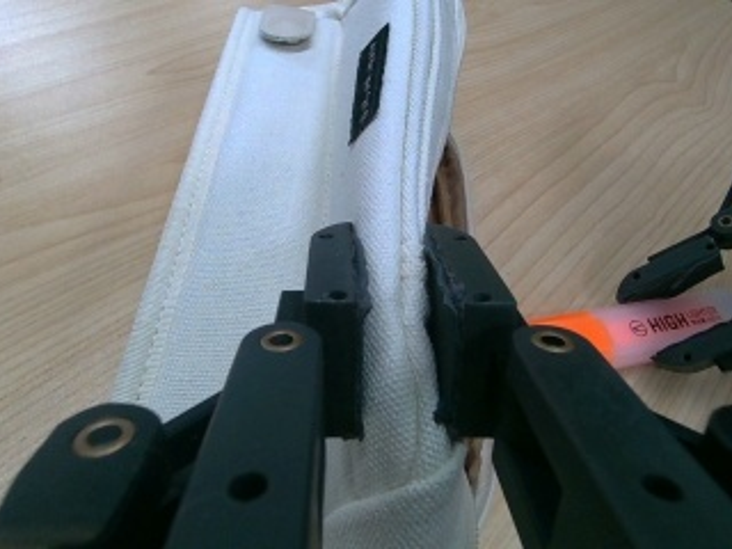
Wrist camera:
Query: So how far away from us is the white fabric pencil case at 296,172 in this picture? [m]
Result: 0.202 m
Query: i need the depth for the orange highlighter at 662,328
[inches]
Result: 7.9 in
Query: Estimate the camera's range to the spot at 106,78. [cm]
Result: 22.4 cm
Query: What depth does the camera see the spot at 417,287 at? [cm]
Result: 10.2 cm
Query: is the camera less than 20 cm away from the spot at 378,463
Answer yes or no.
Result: Yes
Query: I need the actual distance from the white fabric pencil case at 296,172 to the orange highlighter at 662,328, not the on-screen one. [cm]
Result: 16.0 cm
